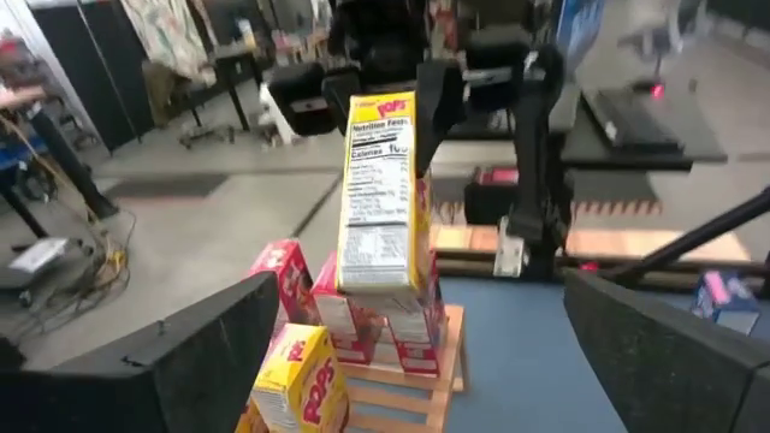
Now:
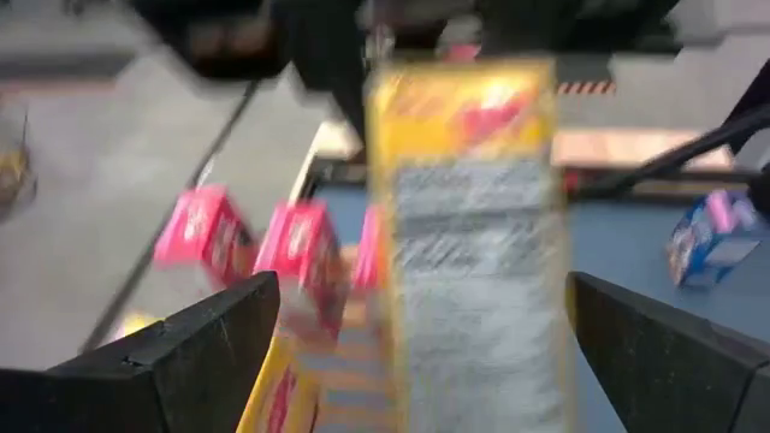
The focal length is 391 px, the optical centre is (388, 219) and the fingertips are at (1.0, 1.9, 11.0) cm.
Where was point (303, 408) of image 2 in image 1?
[336, 396]
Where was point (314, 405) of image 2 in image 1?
[346, 403]
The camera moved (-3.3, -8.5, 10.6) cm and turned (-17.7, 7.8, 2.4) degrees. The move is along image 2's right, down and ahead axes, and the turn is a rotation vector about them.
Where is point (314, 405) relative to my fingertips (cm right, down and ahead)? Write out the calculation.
In image 1: (346, 403)
Lens distortion: small
Corrected for the turn = (346, 403) rotated by (17.7, -7.8, -2.4) degrees = (302, 275)
Parallax in y = 275 - 405 = -130 px
Pixels from centre = 275 - 219 = 56 px
Depth = (focal length * move down - pixels from centre * move ahead) / parallax = (391 * (-8.5) - 56 * 10.6) / (-130) = (-3323.5 - 593.6) / (-130) = -3917.1 / (-130) = 30.1 cm
Right of the camera = (x - centre x) * depth / focal length = (314 - 388) * 30.1 / 391 = -5.7 cm
Down from the camera = (y - centre y) * depth / focal length = (405 - 219) * 30.1 / 391 = 14.3 cm
Offset = (right, down, depth) - fingertips = (-5.7, 14.3, 30.1) - (1.0, 1.9, 11.0) = (-6.7, 12.4, 19.1) cm
Between the fingers? no
